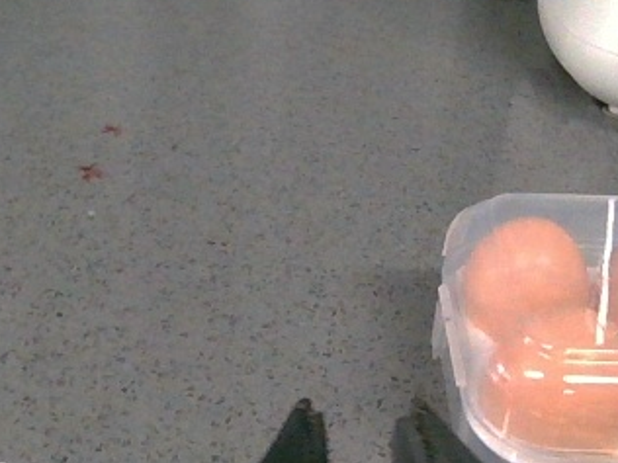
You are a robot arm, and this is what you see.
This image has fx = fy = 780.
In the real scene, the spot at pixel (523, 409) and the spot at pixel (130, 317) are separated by 15.6 cm, point to point.
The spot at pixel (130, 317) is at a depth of 29.9 cm.
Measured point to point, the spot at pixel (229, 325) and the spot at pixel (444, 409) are 8.7 cm apart.
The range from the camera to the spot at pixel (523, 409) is 20.8 cm.
